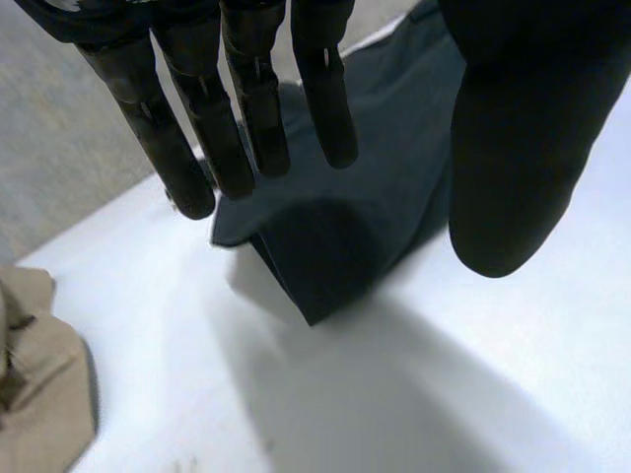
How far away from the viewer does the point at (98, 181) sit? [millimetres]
633 millimetres
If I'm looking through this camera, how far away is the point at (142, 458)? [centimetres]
19.4 centimetres
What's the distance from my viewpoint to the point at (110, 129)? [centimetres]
61.4 centimetres
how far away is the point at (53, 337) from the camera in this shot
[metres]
0.292 metres
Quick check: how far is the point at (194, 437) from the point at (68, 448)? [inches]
3.4 inches
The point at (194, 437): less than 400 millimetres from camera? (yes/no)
yes
